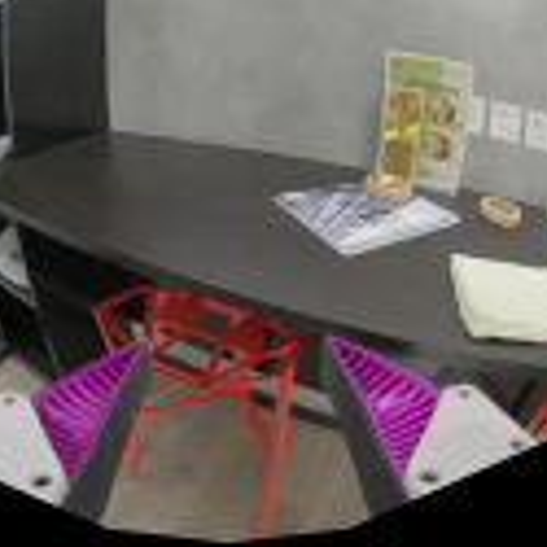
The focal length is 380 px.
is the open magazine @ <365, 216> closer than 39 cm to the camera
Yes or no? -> no
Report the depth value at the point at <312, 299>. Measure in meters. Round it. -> 0.48
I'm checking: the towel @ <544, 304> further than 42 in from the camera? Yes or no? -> no
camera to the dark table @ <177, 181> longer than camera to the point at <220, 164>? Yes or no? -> no
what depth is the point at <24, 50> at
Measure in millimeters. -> 746
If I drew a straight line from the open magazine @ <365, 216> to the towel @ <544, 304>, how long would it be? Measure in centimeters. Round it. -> 36
